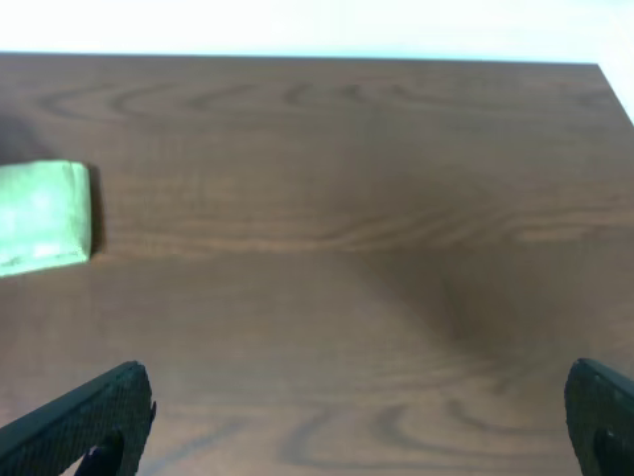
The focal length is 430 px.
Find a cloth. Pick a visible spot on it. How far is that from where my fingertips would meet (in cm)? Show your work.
Where the fingertips would meet: pixel (350, 393), depth ≈ 9.5 cm
Cloth: pixel (13, 217), depth ≈ 44.9 cm
Forward = object depth - fingertip depth = 44.9 - 9.5 = 35.4 cm
Right of the fingertips ≈ -35.7 cm
Down from the fingertips ≈ -5.5 cm
Distance = sqrt(forward^2 + right^2 + down^2) = sqrt(35.4^2 + (-35.7)^2 + (-5.5)^2) = 50.6 cm
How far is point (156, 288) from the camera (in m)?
0.466
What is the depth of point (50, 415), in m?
0.070
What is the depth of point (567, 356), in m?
0.482
